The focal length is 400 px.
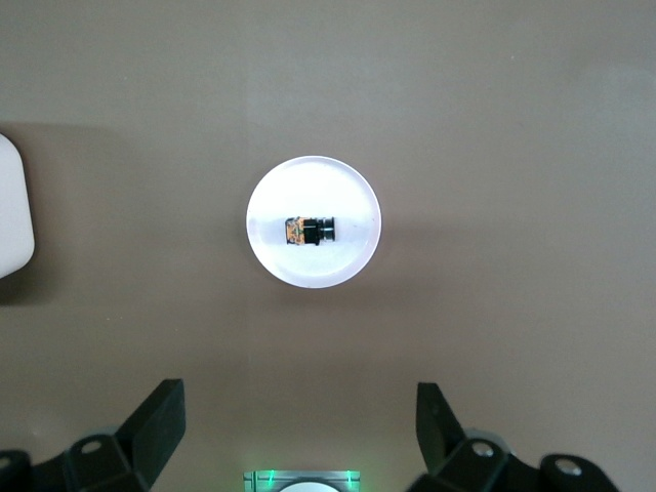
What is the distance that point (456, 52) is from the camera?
514 mm

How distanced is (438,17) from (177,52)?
338mm

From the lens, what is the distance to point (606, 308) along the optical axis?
23.69 inches

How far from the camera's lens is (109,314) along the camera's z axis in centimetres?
59.3

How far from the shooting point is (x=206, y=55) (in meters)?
0.511

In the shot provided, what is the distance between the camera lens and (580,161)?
21.63 inches

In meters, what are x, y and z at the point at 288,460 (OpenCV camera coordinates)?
(-0.070, 0.355, 0.658)

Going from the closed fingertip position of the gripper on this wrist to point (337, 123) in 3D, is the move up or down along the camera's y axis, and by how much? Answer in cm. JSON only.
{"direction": "up", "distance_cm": 22.7}

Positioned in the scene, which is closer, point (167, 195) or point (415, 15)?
point (415, 15)

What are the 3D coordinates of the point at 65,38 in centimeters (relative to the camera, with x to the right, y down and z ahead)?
(-34.1, -26.9, 50.4)

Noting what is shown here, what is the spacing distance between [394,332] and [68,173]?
51.9 centimetres

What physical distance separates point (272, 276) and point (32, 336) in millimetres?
382

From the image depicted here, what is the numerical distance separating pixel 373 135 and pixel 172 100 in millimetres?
272

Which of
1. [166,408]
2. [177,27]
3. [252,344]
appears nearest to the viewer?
[166,408]

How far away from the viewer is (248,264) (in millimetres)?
579

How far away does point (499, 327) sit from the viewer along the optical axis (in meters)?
0.607

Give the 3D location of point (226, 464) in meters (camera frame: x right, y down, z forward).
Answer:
(-0.175, 0.363, 0.659)

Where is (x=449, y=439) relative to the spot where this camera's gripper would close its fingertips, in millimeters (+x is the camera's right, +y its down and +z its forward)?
(45, -4, -50)

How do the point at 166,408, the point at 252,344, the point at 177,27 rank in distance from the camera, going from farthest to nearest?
the point at 252,344, the point at 177,27, the point at 166,408

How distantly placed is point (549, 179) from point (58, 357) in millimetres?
779

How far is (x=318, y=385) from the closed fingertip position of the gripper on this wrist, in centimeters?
48.9

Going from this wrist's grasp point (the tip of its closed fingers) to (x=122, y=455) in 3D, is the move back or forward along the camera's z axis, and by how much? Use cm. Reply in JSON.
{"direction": "back", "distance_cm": 5.6}

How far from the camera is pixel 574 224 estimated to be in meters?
0.571

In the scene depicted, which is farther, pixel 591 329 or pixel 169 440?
pixel 591 329

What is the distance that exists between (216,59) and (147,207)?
222mm

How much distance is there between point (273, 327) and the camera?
602 mm
